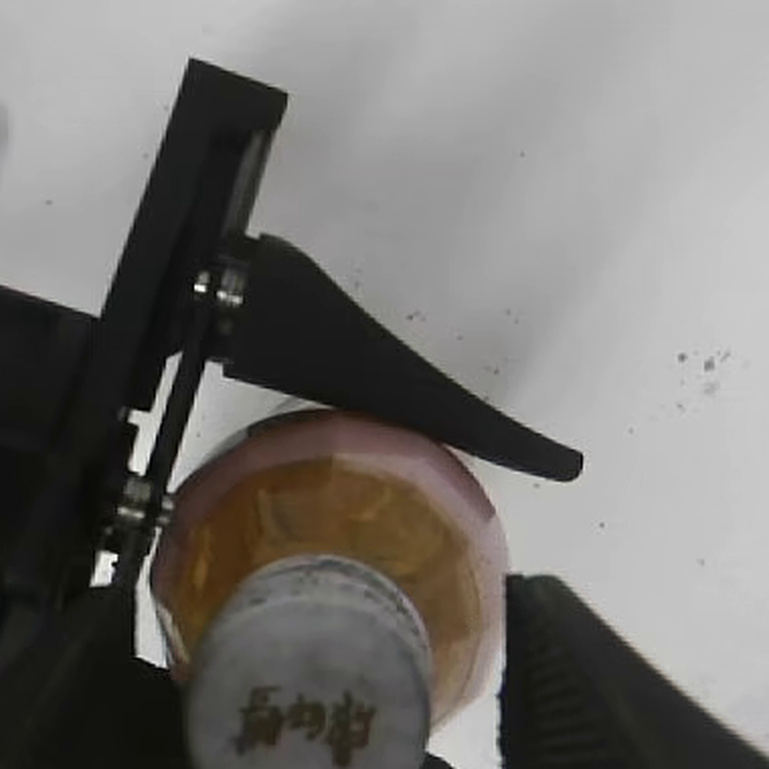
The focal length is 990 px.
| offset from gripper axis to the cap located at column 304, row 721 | Left 0.003 m, then down 0.007 m |
